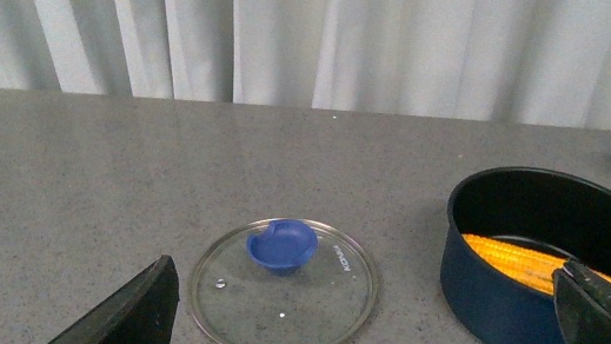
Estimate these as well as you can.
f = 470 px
(1) Which way, up or down in its own camera frame, should the end effector shift to point directly at the lid at pixel column 284, row 288?
Solution: Needs to go down.
(2) Is the lid at pixel column 284, row 288 left or right of the robot hand?
Solution: Left.
(3) How far does the TCP still need to travel forward to reach the level of the lid at pixel column 284, row 288?
Solution: Something like 239mm.
(4) does the tool need to go right to center on the corn at pixel column 529, row 266
(yes/no)
Solution: yes
(5) You're trying to reach the pot at pixel column 550, row 211. Move left or right?
Solution: For the pot at pixel column 550, row 211, it's right.
